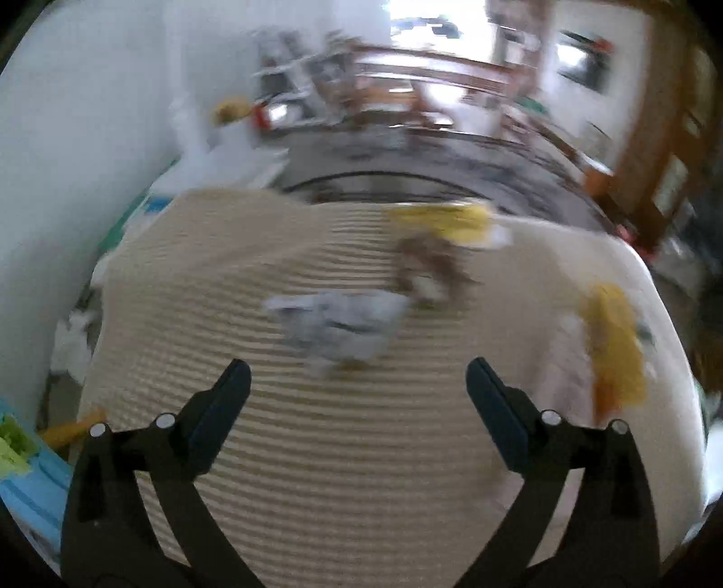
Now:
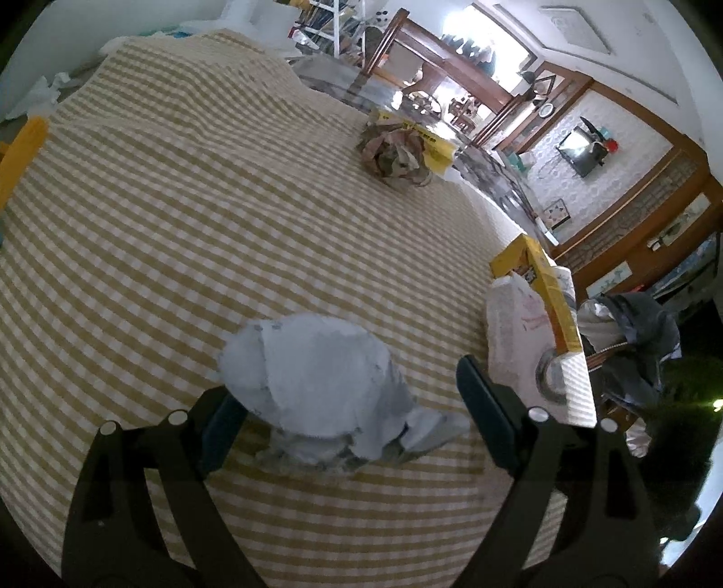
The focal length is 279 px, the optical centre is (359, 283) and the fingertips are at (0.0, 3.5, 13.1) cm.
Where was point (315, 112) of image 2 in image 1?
[336, 252]
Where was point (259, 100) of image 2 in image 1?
[272, 279]
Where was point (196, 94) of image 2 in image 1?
[208, 313]
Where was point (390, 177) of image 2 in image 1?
[438, 304]
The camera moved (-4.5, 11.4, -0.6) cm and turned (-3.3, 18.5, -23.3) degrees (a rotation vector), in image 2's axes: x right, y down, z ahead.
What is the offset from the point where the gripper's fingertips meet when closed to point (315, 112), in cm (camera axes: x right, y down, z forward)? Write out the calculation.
In image 1: (336, 252)
Lens distortion: too large to triangulate
Estimated depth ≈ 26.5 cm
Right of the camera ≈ -4.9 cm
Down from the camera ≈ -18.9 cm
Offset = (right, down, depth) − fingertips = (-4.9, -18.9, 26.5) − (0.0, 3.5, 13.1) = (-4.9, -22.4, 13.4) cm
Would the fingertips close on that exact spot? no
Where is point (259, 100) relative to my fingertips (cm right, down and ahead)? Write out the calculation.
In image 1: (272, 279)
Lens distortion: too large to triangulate
Estimated depth ≈ 22.0 cm
Right of the camera ≈ -9.9 cm
Down from the camera ≈ -18.2 cm
Offset = (right, down, depth) − fingertips = (-9.9, -18.2, 22.0) − (0.0, 3.5, 13.1) = (-9.9, -21.7, 8.9) cm
Would the fingertips close on that exact spot? no
